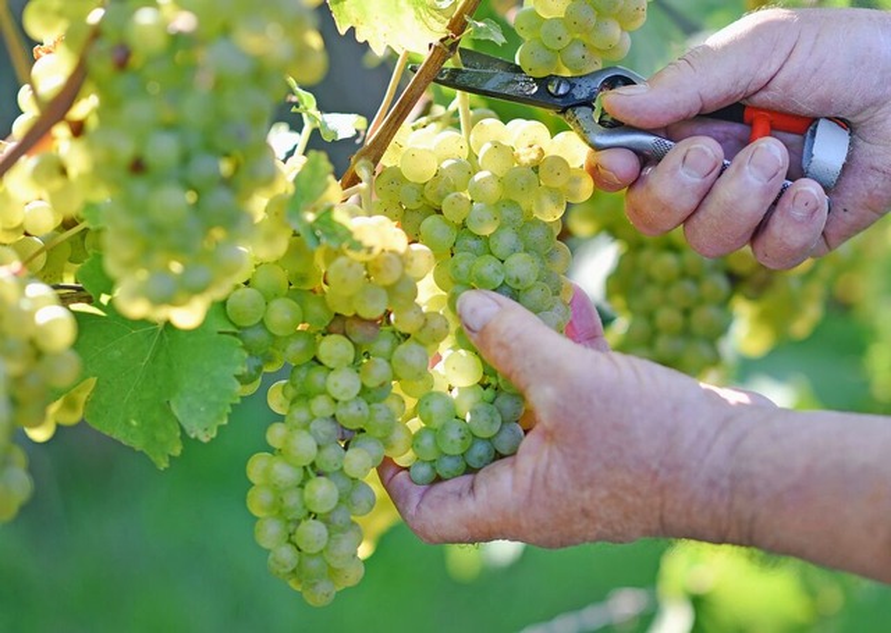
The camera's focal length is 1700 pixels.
How long would the grape bunch @ <334, 393> be if I held it up to a ruler? Give it in centimeters. -> It comes to about 14.1cm.
